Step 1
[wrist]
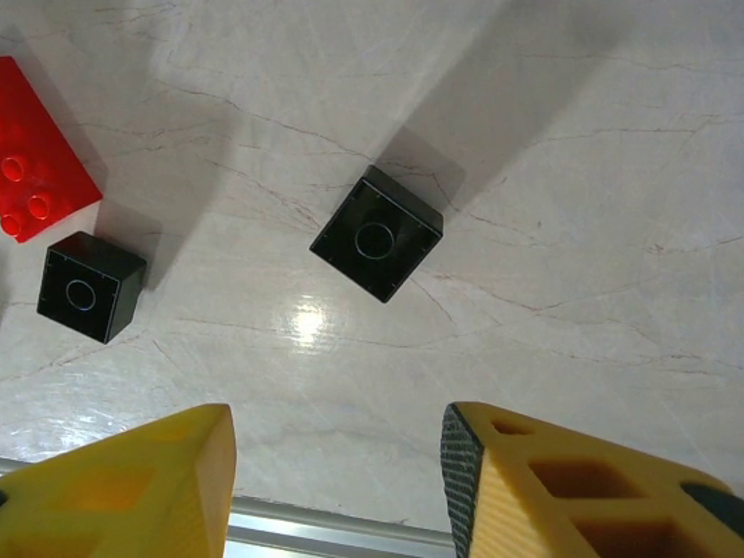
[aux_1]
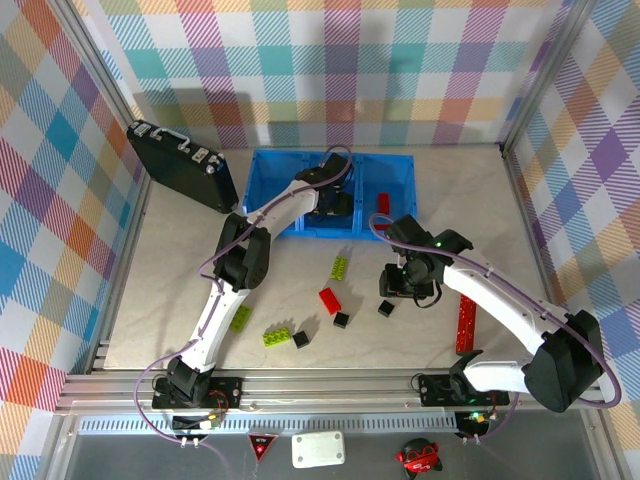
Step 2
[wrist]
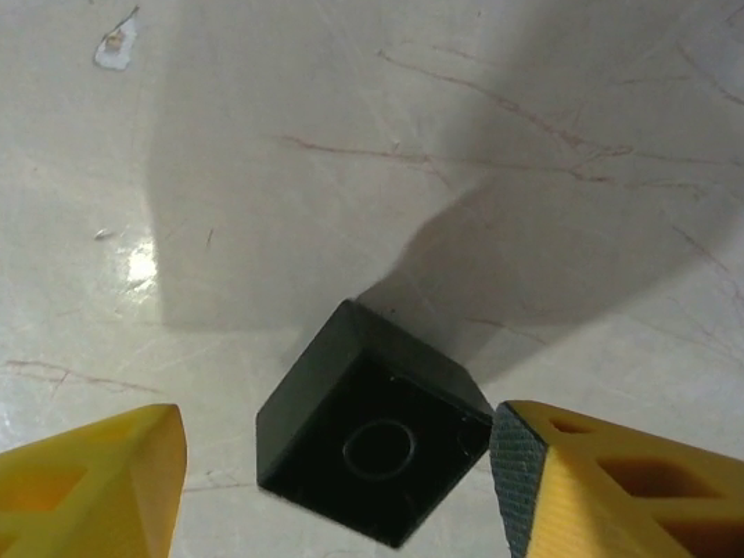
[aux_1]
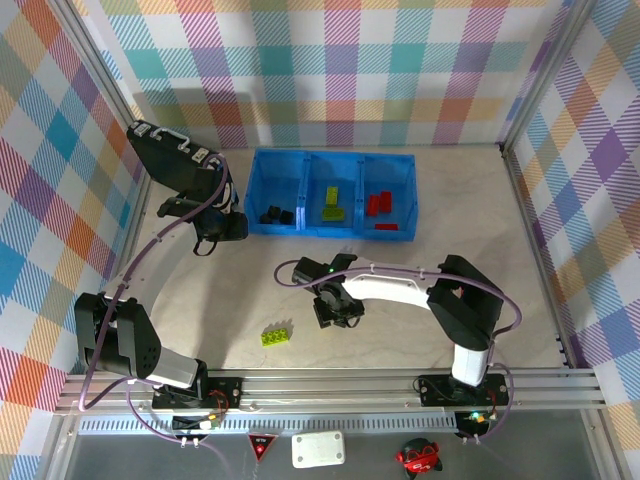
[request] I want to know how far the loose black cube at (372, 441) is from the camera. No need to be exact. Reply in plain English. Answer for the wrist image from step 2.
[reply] From where the picture was taken, the loose black cube at (372, 441) is about 10 cm away.
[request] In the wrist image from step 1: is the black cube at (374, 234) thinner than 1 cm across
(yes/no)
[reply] no
